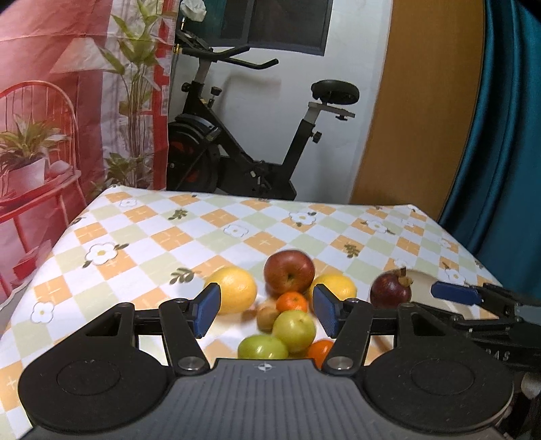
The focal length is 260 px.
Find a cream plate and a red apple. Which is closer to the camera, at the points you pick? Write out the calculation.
Cream plate: pixel (423, 281), depth ~ 34.5 cm
Red apple: pixel (289, 272), depth ~ 28.8 cm
Comparison: 28.8 < 34.5
Closer to the camera: red apple
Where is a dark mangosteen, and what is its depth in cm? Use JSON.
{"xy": [391, 291], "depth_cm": 27.7}
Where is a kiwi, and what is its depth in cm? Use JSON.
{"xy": [265, 316], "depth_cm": 25.5}
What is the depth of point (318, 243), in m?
0.422
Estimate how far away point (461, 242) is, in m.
0.620
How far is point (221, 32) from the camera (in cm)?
112.7
